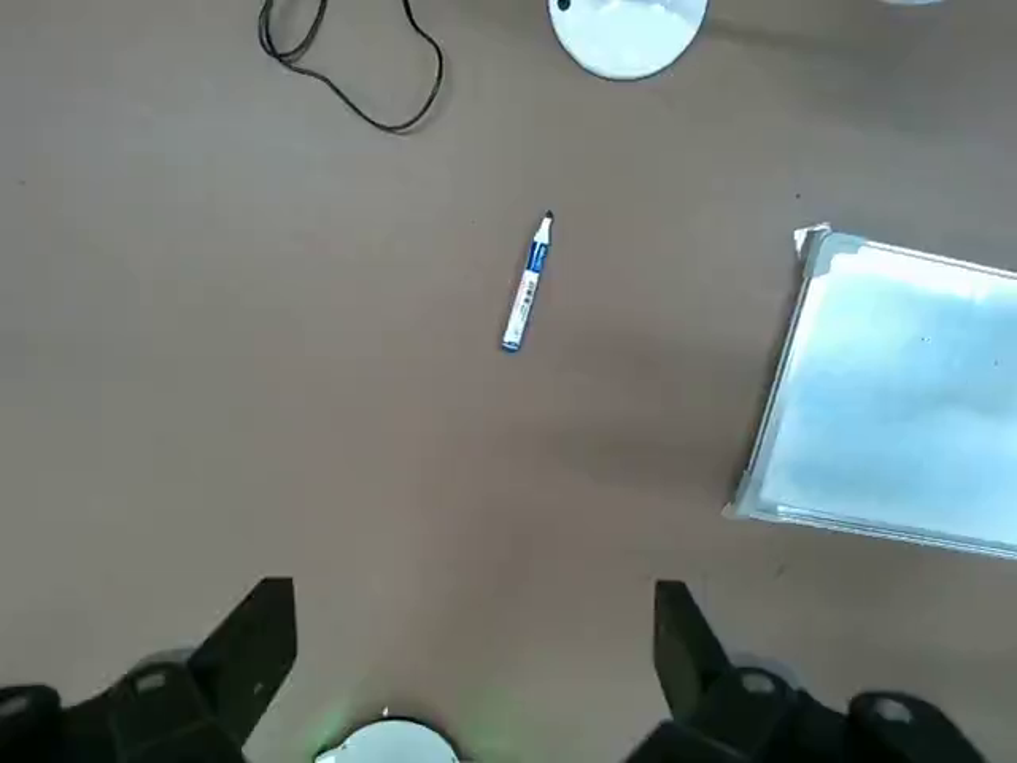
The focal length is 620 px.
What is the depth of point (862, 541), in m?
0.668
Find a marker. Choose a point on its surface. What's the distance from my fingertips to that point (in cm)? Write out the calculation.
Where the fingertips would meet: at (478, 590), depth: about 15.6 cm
Marker: at (542, 239), depth: about 57.8 cm
Ahead = object depth - fingertip depth = 57.8 - 15.6 = 42.2 cm
Right of the fingertips: about 3.8 cm
Down from the fingertips: about -19.2 cm
Total distance = sqrt(ahead^2 + right^2 + down^2) = sqrt(42.2^2 + 3.8^2 + (-19.2)^2) = 46.5 cm
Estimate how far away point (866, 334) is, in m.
0.606
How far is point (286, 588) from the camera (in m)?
0.156
